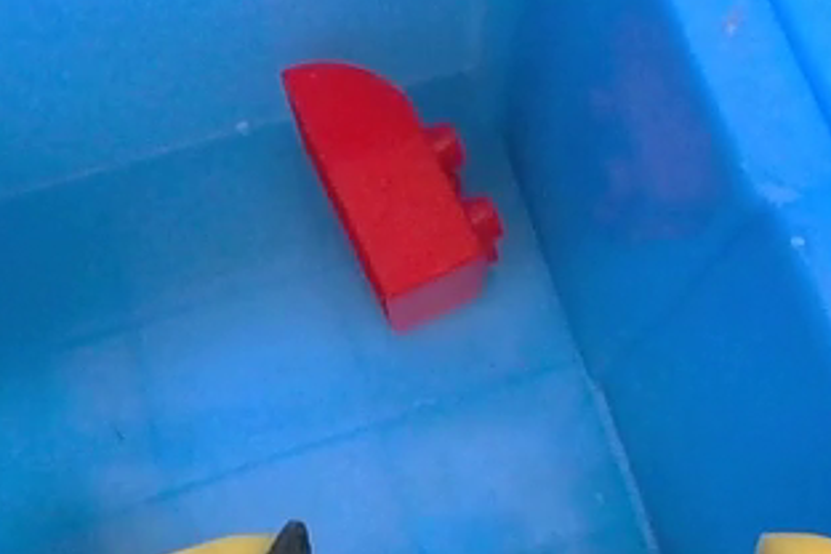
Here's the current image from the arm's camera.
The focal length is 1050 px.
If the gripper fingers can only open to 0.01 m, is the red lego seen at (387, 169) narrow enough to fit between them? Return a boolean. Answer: false
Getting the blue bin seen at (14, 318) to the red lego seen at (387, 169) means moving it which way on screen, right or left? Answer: right
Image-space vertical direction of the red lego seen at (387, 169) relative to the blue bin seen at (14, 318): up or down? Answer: up
